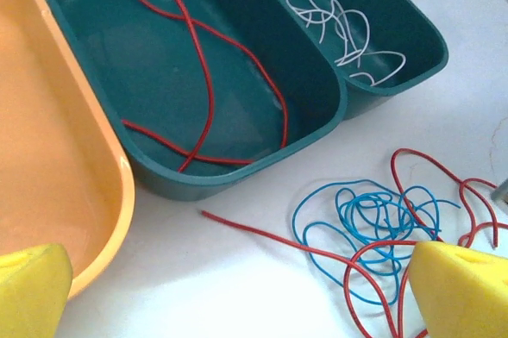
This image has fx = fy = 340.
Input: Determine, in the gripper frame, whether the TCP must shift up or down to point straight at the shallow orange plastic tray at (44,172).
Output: Down
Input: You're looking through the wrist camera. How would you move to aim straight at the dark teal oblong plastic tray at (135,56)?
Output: Left 3.3 inches, then up 0.3 inches
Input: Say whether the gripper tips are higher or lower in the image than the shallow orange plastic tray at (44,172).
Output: Lower
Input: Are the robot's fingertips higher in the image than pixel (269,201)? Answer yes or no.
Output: No
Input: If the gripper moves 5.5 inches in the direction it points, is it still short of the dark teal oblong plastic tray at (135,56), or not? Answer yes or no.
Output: Yes
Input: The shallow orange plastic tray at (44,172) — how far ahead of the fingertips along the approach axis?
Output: 4.3 inches
